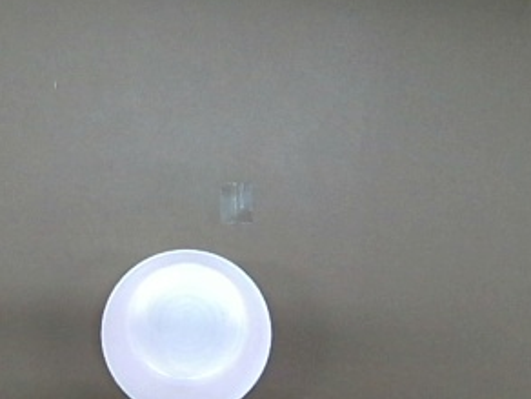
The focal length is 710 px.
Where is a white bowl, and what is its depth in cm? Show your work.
Pixel: (186, 316)
Edges: (102, 334), (270, 334)
Apparent span = 270 - 102 = 168 px
True span ≈ 12.1 cm
Distance from the camera = focal length * true span / apparent span = 710 * 12.1 / 168 = 51.1 cm
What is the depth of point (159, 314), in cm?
53.6
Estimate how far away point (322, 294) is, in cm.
53.4
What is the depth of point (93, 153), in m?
0.528
